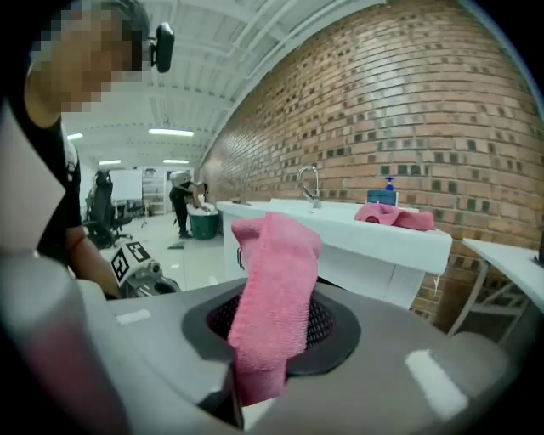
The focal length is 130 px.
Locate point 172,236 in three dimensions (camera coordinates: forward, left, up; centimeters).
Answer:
(242.2, 226.9, -47.9)

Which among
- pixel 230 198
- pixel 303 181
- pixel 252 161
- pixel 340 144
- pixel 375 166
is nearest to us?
pixel 375 166

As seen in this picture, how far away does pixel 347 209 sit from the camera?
0.62 metres

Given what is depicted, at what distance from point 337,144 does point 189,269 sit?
1.95 meters

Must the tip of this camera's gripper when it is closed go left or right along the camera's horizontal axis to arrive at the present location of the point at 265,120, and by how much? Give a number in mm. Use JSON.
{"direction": "left", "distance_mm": 78}

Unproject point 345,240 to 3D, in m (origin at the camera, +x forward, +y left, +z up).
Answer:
(0.195, -0.119, -0.041)

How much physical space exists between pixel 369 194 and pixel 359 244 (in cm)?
19.0

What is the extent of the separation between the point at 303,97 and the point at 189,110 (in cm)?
325.8

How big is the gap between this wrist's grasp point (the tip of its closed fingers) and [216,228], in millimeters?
2816

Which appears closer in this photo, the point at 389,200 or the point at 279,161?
the point at 389,200

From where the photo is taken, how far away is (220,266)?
1554mm

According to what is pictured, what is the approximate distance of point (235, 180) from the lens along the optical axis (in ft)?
6.40

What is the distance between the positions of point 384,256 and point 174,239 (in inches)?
124.03

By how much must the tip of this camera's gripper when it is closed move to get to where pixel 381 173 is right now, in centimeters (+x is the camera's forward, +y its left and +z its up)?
(38.3, -52.0, 25.1)

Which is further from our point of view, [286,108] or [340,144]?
[286,108]

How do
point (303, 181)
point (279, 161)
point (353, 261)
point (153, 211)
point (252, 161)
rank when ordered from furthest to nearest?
point (153, 211) → point (252, 161) → point (279, 161) → point (303, 181) → point (353, 261)

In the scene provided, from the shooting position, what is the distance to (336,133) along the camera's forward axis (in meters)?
0.65

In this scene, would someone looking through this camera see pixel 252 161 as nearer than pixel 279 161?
No

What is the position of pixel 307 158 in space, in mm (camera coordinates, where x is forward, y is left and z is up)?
(841, -237, 399)

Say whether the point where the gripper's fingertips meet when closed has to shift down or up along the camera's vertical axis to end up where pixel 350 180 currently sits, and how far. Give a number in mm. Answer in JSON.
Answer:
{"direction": "up", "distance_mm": 241}

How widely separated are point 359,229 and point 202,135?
5.07 metres

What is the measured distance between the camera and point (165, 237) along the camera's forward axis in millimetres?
2327

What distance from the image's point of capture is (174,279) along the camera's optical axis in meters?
1.15

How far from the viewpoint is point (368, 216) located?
0.19 metres

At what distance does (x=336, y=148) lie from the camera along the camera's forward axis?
2.176ft

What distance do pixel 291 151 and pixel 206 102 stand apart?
2574mm

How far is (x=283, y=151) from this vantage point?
103.2 centimetres
